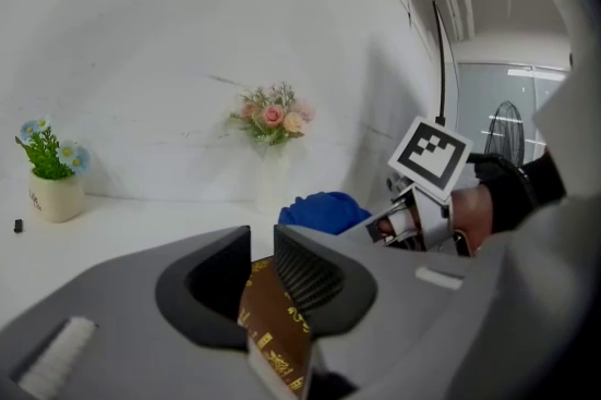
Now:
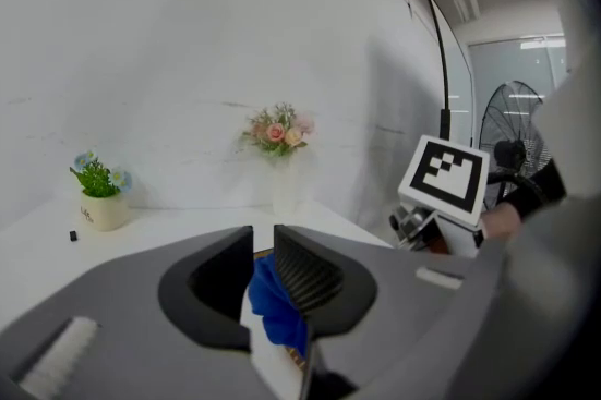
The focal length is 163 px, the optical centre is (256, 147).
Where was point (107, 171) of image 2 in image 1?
[57, 145]
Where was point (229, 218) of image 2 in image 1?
[205, 214]
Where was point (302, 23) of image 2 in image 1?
[307, 7]
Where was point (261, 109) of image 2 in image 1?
[255, 88]
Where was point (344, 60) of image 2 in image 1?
[344, 53]
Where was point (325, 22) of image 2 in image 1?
[330, 11]
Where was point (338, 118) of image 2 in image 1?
[333, 112]
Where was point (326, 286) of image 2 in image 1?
on the gripper
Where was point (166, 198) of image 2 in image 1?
[132, 186]
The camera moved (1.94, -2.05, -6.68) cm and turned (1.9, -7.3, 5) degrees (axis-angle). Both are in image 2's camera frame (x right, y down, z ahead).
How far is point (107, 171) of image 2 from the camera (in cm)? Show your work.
Match in image 1: (57, 145)
Lens distortion: too large to triangulate
Depth ≈ 26.4 cm
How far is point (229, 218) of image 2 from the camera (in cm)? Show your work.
Match in image 1: (205, 214)
Lens distortion: small
Without the rotation = (205, 214) rotated by (-1.9, 7.3, -5) degrees = (233, 222)
Shift in x = 233 - 229 = 4 px, too small to triangulate
Depth ≈ 41.9 cm
